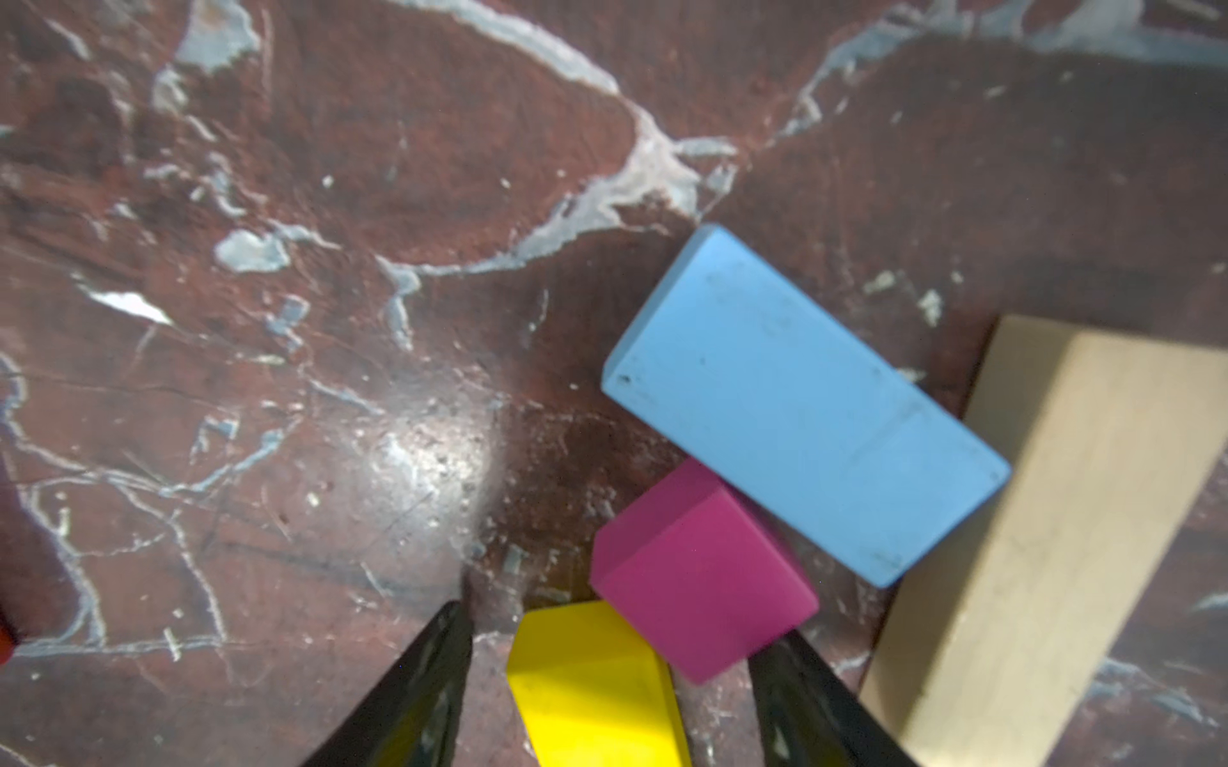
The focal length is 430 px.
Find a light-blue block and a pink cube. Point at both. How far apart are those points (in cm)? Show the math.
Light-blue block: pixel (735, 365), depth ≈ 6.5 cm
Pink cube: pixel (692, 571), depth ≈ 7.5 cm
Offset in the image plane ≈ 3.3 cm
Depth offset = 7.5 − 6.5 = 1.0 cm
Straight-line distance = √(offset in the image plane² + depth offset²) = √(3.3² + 1.0²) = 3.4 cm
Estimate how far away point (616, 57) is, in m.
0.067
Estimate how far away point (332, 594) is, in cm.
9.9
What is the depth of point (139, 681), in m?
0.109
